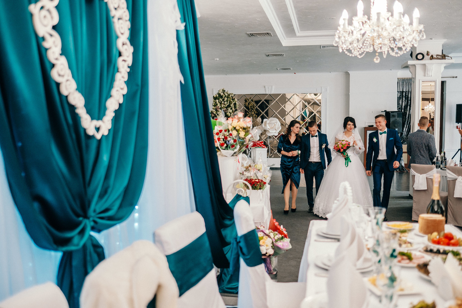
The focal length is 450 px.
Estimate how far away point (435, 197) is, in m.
2.286
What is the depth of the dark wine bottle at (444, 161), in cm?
815.0
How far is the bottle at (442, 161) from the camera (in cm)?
855.0
